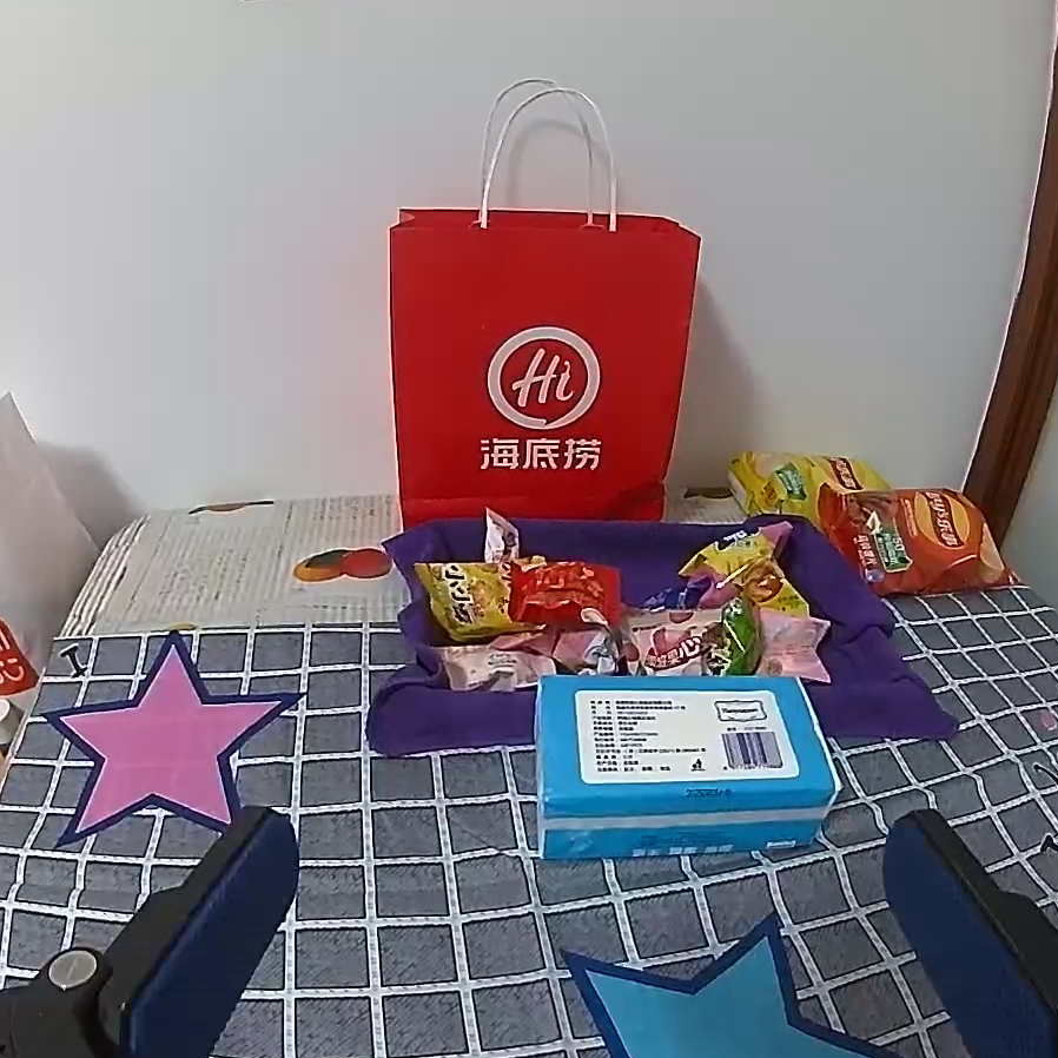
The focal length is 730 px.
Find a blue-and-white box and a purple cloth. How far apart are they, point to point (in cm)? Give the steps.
Blue-and-white box: pixel (646, 767), depth ≈ 35.9 cm
Purple cloth: pixel (874, 698), depth ≈ 45.3 cm
Gap in the image plane ≈ 16.2 cm
Depth gap = 45.3 - 35.9 = 9.4 cm
Total distance = sqrt(gap in the image plane^2 + depth gap^2) = sqrt(16.2^2 + 9.4^2) = 18.7 cm
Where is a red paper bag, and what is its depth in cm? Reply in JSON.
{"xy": [541, 331], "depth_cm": 50.3}
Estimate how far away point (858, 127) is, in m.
0.55
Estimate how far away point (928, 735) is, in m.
0.47
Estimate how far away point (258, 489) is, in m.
0.65
